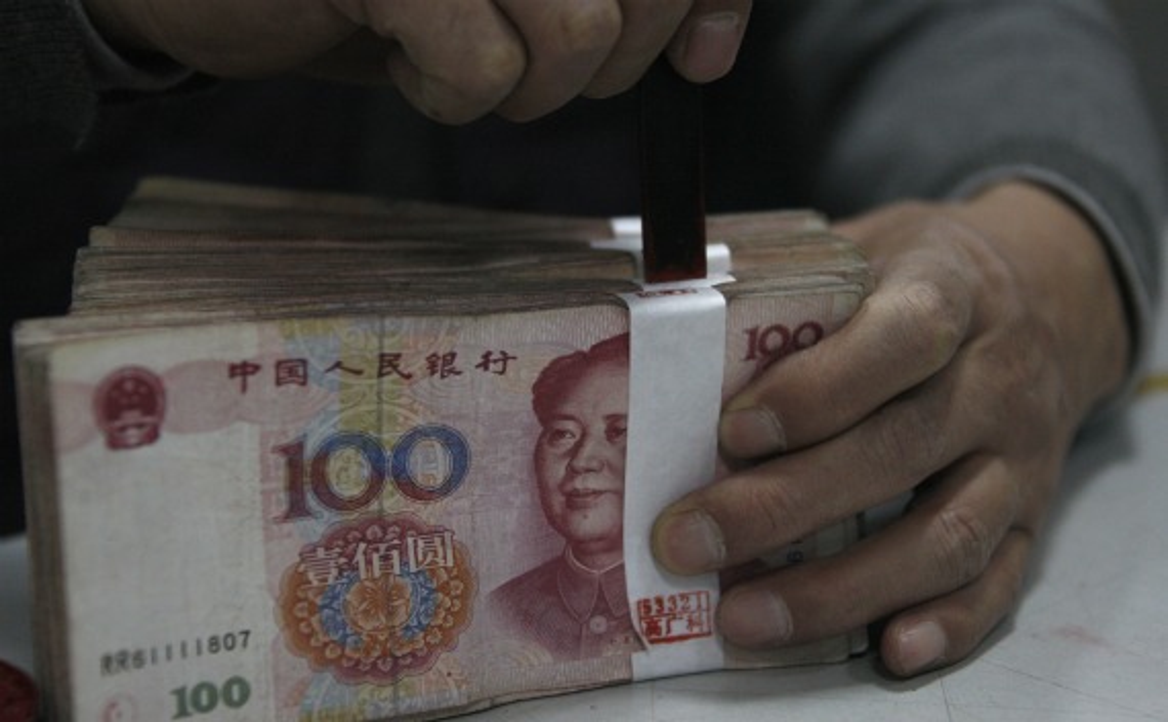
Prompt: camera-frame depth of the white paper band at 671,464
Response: Around 37.5 cm.

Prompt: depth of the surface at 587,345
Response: Around 36.7 cm.

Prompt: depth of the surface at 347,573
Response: Around 36.0 cm.

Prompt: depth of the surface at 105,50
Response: Around 41.5 cm.

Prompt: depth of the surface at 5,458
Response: Around 49.3 cm.

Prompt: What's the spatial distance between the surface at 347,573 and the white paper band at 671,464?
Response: Around 6.6 cm.

